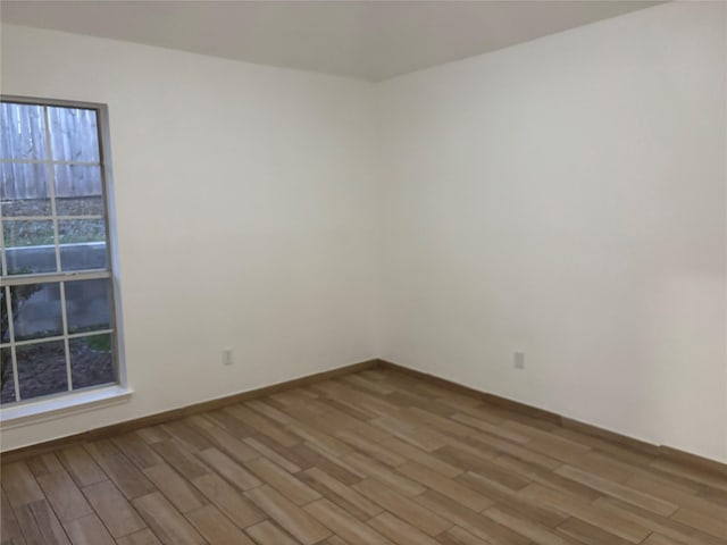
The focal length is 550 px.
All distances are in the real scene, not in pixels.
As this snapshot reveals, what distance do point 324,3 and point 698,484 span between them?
320 centimetres

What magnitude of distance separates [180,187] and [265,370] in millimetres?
1472

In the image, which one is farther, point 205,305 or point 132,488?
point 205,305

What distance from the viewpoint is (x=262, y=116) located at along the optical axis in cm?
398

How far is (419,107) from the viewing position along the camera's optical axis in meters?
4.24

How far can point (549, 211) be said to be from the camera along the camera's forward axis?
3469 mm

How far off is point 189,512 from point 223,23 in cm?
265

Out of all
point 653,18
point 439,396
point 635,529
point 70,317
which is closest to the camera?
point 635,529

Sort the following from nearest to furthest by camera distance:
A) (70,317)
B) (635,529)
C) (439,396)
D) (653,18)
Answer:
(635,529) → (653,18) → (70,317) → (439,396)

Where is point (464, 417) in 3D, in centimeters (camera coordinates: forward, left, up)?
(368, -67, -96)

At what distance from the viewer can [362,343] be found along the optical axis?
4.74 metres

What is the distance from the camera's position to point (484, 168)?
382 cm

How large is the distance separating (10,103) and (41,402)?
68.4 inches

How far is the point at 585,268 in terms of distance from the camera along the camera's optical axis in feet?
10.9

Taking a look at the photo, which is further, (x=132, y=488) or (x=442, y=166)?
(x=442, y=166)

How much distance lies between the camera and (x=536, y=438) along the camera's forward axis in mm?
3322

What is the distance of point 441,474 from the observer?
2.92 metres

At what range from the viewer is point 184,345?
3.74 metres

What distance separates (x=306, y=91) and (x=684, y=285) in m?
2.87

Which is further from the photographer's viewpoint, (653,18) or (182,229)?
(182,229)

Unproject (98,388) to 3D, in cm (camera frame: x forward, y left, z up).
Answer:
(354, 170, -74)

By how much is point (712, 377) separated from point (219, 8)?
3.29 meters

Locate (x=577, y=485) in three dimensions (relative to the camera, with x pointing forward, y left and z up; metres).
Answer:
(2.77, -1.07, -1.07)
